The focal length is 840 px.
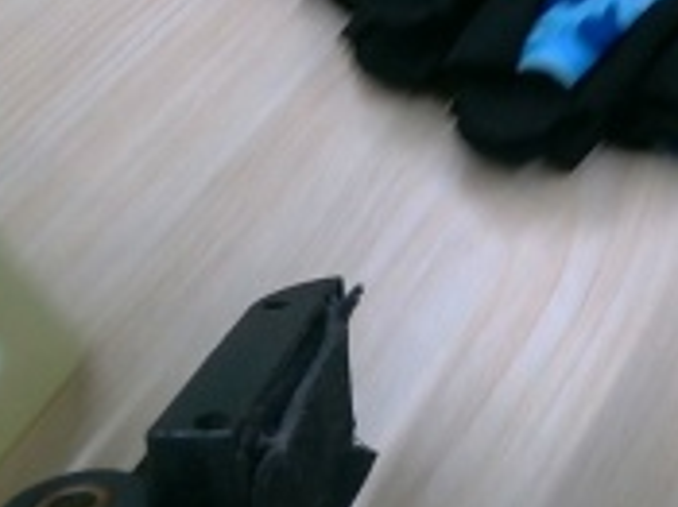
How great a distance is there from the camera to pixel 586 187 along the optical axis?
140mm

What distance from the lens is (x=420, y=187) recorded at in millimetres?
145

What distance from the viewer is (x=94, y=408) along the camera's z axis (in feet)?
0.43

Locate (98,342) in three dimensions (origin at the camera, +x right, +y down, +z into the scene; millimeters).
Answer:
(-36, 14, 138)

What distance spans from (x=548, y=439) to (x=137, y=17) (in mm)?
114

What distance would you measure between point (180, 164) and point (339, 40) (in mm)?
39

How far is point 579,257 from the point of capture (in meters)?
0.13

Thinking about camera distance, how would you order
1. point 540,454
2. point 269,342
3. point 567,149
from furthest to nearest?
point 567,149
point 540,454
point 269,342

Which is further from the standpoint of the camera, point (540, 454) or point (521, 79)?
point (521, 79)

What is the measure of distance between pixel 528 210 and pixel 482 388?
0.03 meters

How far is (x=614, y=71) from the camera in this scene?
131 millimetres

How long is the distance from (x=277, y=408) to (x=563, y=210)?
3.12 inches

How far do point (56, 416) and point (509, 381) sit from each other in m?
0.07

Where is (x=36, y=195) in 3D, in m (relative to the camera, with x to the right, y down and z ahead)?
(-0.050, -0.010, 0.155)

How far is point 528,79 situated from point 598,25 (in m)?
0.01

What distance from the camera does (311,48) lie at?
6.48 inches

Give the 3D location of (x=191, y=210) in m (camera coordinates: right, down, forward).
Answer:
(-0.024, -0.007, 0.149)

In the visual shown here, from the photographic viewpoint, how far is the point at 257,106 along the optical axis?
159 mm

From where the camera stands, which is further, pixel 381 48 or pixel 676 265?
pixel 381 48

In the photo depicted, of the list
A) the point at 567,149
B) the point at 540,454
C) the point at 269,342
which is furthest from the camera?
the point at 567,149

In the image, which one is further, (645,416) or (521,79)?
(521,79)

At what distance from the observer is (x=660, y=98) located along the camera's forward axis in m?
0.13

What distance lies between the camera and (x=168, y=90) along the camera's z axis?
0.16 metres
